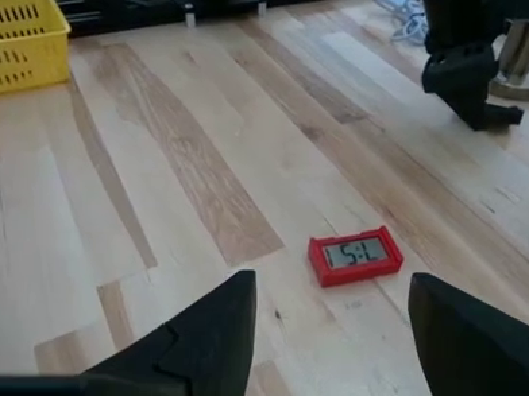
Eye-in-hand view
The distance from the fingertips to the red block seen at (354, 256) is 20.8 centimetres.
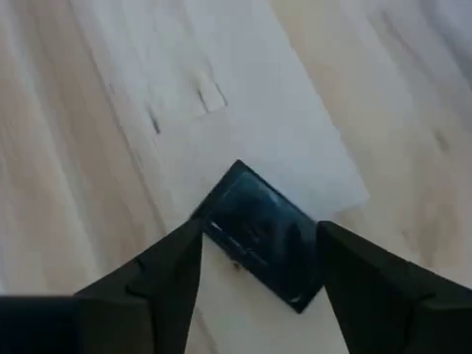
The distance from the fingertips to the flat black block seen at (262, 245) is 2.6 centimetres.
